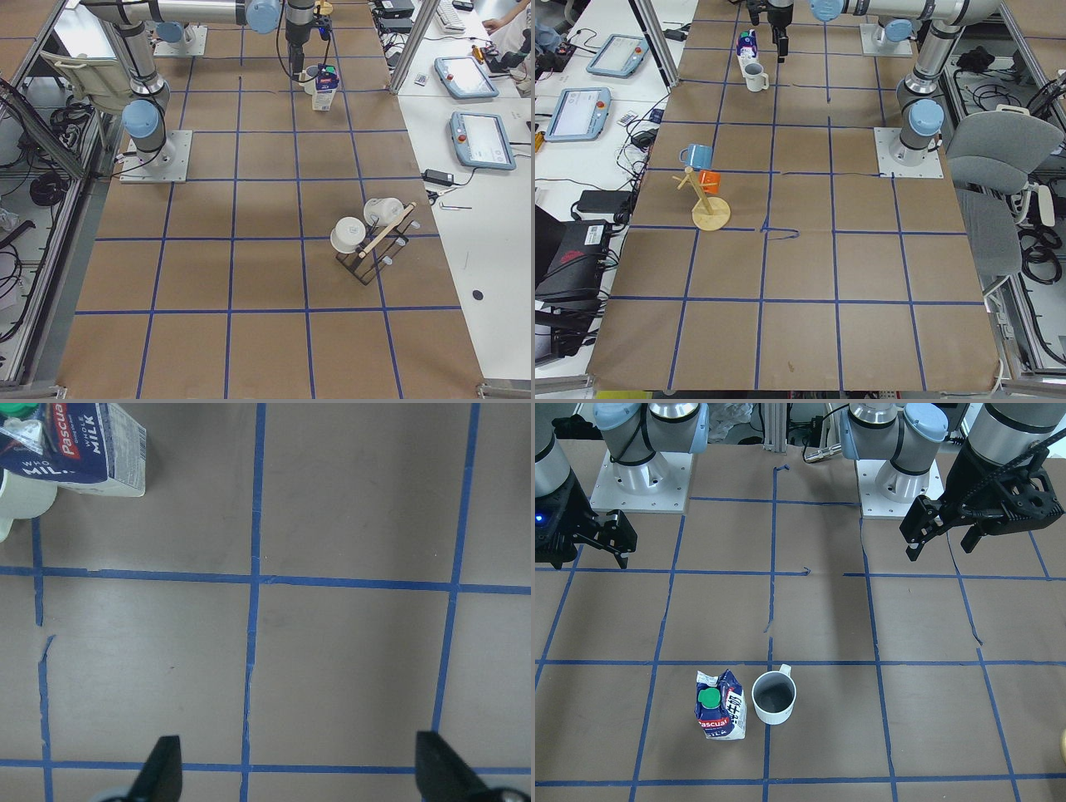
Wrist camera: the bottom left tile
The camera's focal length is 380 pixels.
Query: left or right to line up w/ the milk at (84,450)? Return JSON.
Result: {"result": "left"}
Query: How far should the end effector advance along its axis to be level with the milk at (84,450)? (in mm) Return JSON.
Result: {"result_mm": 149}
